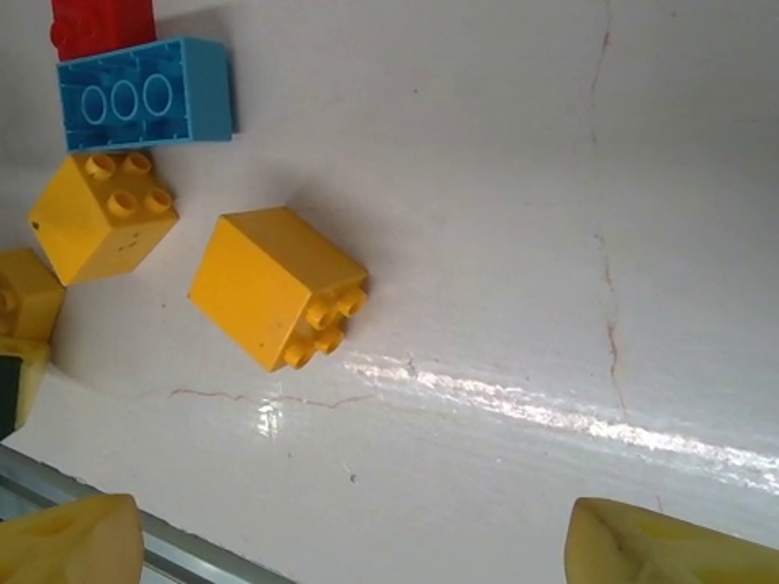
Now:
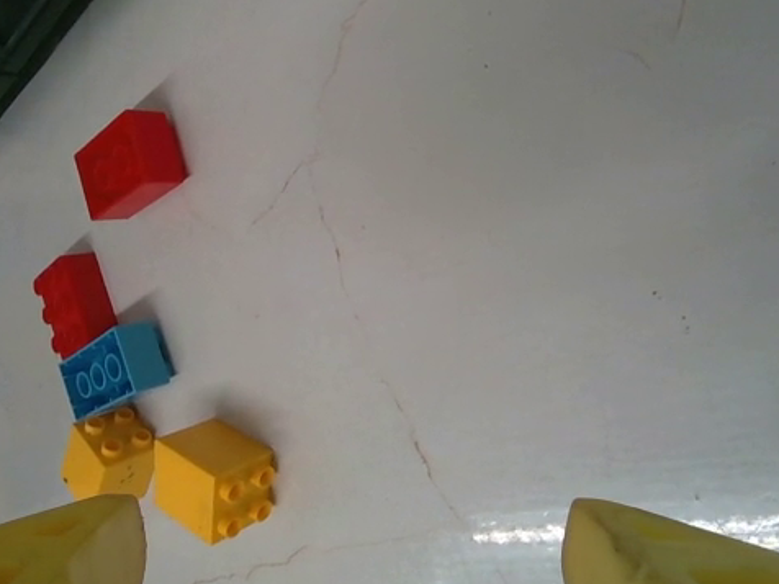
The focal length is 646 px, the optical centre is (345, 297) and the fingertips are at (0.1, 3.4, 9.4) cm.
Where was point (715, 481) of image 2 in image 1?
out of view
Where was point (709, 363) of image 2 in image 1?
out of view
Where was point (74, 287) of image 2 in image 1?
out of view
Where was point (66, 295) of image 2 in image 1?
out of view
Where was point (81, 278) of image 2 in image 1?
out of view
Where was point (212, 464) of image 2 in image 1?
[306, 275]
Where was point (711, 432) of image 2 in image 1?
out of view
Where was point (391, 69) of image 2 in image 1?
out of view
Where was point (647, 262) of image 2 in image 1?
out of view
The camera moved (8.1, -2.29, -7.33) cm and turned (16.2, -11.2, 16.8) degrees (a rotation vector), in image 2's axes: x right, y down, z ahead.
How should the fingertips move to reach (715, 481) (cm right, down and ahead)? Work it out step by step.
In image 1: out of view, so can't triangulate
Depth ≈ 15.9 cm
Right of the camera = (x - centre x) · depth / focal length = (715 - 345) · 15.9 / 646 = 9.1 cm
Down from the camera = (y - centre y) · depth / focal length = (481 - 297) · 15.9 / 646 = 4.5 cm
Offset = (right, down, depth) - fingertips = (9.1, 4.5, 15.9) - (0.1, 3.4, 9.4) = (9.0, 1.1, 6.5) cm
Would the fingertips close on that exact spot? no
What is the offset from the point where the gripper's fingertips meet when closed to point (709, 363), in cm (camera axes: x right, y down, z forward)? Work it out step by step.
In image 1: out of view, so can't triangulate
Depth ≈ 15.6 cm
Right of the camera = (x - centre x) · depth / focal length = (709 - 345) · 15.6 / 646 = 8.8 cm
Down from the camera = (y - centre y) · depth / focal length = (363 - 297) · 15.6 / 646 = 1.6 cm
Offset = (right, down, depth) - fingertips = (8.8, 1.6, 15.6) - (0.1, 3.4, 9.4) = (8.7, -1.8, 6.2) cm
Would the fingertips close on that exact spot? no
